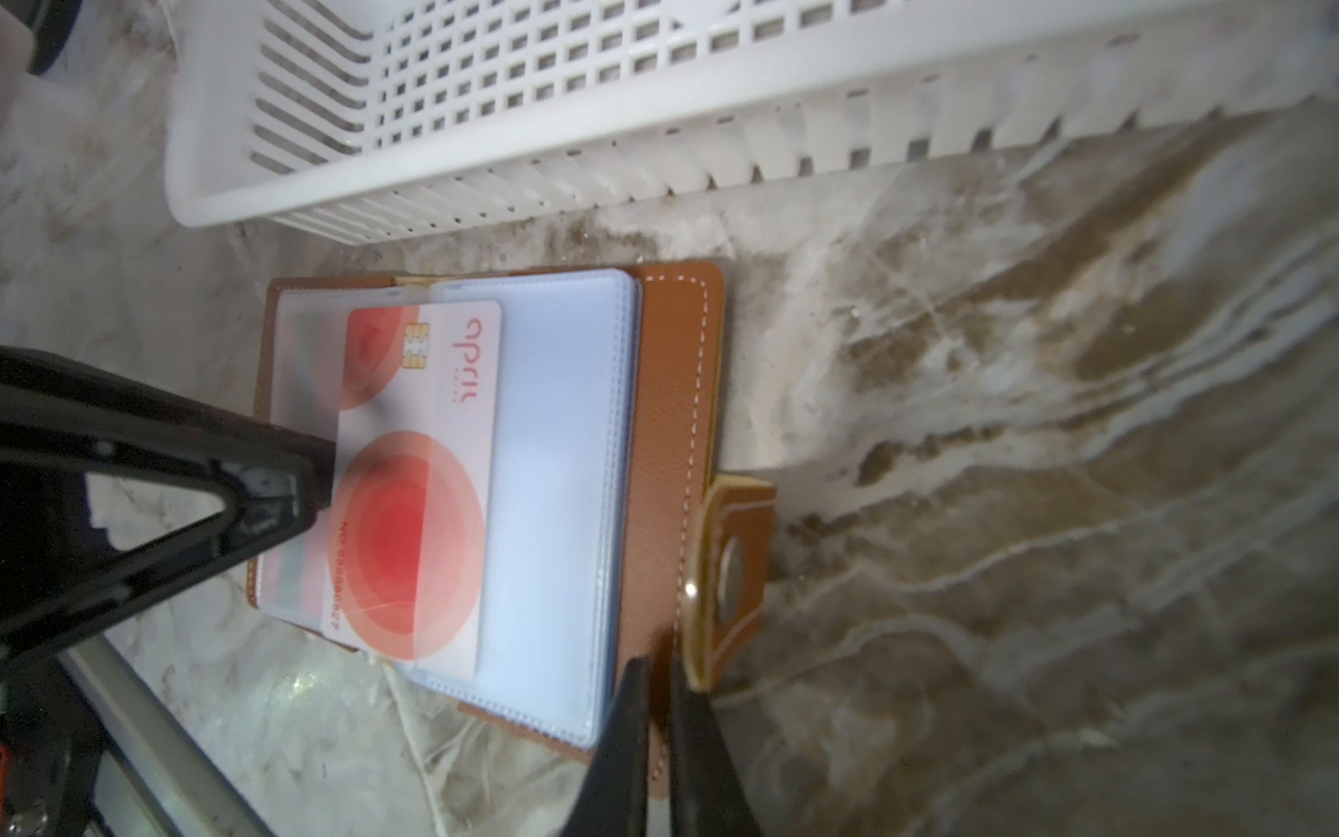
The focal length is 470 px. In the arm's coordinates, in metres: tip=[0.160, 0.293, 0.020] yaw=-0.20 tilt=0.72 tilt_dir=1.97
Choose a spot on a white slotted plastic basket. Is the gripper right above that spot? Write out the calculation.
White slotted plastic basket: pixel (365, 120)
Going straight down, the gripper lands at: (669, 669)
Error right in the image ≈ -0.104 m
Error up in the image ≈ 0.147 m
Image right, in the arm's axes = (cos(yaw), sin(yaw)) = (cos(-0.20), sin(-0.20)) = (0.980, -0.199)
Image up, in the arm's axes = (-sin(yaw), cos(yaw)) = (0.199, 0.980)
Move = error right × image right + error up × image up = -0.104 × (0.980, -0.199) + 0.147 × (0.199, 0.980) = (-0.073, 0.165) m
Target = tip + move = (0.160, 0.293) + (-0.073, 0.165) = (0.087, 0.458) m
Length of the move = √((-0.073)² + 0.165²) = 0.180 m
Lined up (within 0.02 m)? 0.180 ≥ 0.02, so no
